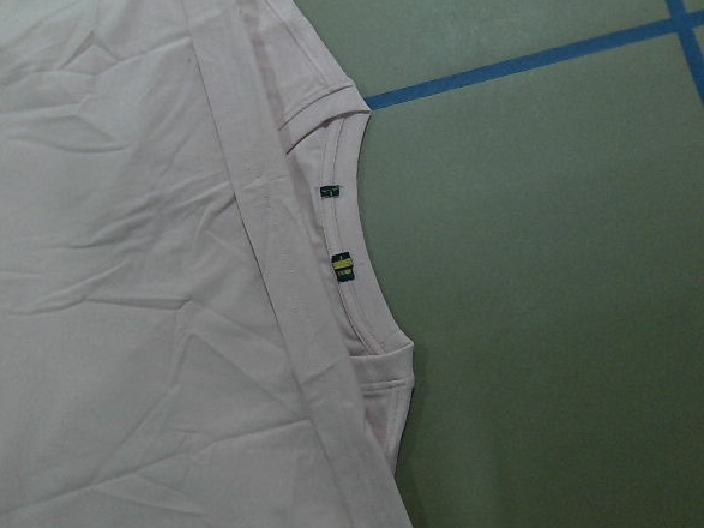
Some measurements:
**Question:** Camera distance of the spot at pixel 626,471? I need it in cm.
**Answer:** 30.4 centimeters

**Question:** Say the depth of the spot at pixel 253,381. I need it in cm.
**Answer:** 34.3 centimeters

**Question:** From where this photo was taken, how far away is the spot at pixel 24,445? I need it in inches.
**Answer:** 14.1 inches

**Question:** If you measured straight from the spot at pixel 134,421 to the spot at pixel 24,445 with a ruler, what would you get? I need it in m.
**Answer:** 0.076 meters

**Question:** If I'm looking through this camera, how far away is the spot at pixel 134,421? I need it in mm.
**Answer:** 349 millimeters

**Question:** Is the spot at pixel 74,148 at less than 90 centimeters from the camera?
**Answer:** yes

